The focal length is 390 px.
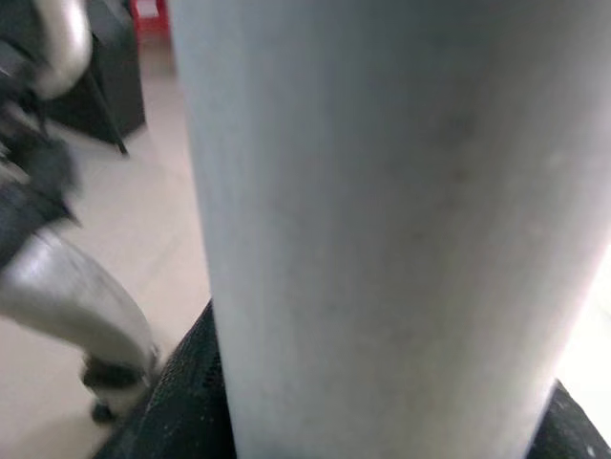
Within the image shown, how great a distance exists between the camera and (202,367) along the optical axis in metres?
0.07

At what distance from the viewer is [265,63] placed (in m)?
0.04

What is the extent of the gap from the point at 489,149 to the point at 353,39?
18 millimetres

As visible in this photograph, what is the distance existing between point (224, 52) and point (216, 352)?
0.161ft

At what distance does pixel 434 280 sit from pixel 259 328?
0.03 meters

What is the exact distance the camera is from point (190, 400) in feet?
0.20

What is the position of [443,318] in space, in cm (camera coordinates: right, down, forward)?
(1.7, 1.2, 5.0)

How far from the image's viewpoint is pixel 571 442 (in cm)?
6.3

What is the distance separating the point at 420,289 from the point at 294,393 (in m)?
0.03

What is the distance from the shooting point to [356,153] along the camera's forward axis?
0.138 feet

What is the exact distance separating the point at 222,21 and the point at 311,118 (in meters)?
0.01

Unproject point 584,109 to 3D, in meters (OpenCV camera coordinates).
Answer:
(0.029, -0.012, 0.041)

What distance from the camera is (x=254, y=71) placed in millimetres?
41

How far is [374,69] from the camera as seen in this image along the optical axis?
3.9cm

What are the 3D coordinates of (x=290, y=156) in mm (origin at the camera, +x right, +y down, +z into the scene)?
(-2, -8, 43)

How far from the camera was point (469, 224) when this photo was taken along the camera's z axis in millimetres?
44

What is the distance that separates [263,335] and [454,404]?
3.0cm

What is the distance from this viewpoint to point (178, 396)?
0.06 metres
